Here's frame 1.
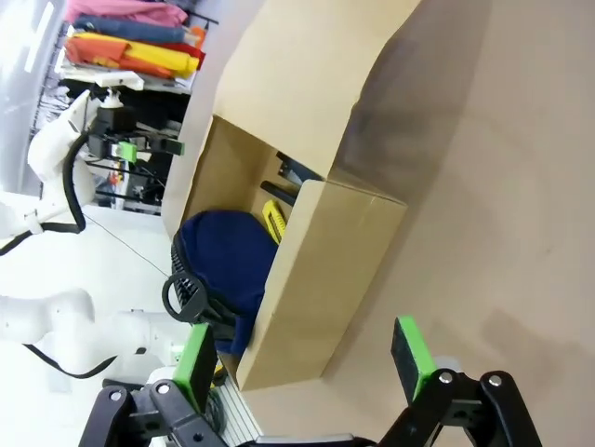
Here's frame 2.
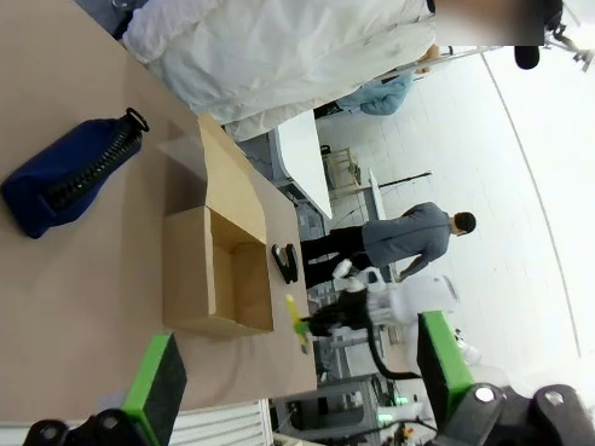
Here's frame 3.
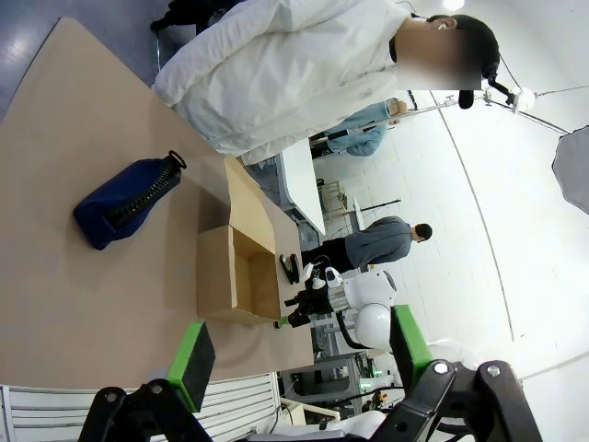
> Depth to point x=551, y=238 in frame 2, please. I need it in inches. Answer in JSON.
{"value_in": 151.4}
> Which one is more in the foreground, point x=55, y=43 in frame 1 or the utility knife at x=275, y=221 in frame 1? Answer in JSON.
{"value": "utility knife at x=275, y=221 in frame 1"}
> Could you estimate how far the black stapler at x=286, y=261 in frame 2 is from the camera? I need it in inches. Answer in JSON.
{"value_in": 47.0}
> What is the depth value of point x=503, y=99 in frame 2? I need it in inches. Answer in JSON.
{"value_in": 173.0}
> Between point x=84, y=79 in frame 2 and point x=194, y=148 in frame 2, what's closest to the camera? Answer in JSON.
{"value": "point x=84, y=79 in frame 2"}
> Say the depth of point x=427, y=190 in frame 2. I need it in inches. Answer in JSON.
{"value_in": 178.2}
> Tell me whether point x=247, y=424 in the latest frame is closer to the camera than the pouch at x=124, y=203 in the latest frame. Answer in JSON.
{"value": false}
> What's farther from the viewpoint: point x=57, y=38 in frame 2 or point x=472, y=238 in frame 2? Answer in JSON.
{"value": "point x=472, y=238 in frame 2"}
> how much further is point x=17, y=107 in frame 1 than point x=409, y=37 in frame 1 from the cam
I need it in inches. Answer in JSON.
{"value_in": 120.1}
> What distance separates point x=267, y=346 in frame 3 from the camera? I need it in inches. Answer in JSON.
{"value_in": 35.2}
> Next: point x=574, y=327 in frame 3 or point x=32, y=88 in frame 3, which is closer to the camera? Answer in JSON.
{"value": "point x=32, y=88 in frame 3"}
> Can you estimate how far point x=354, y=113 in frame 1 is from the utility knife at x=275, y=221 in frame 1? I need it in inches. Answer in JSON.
{"value_in": 5.8}
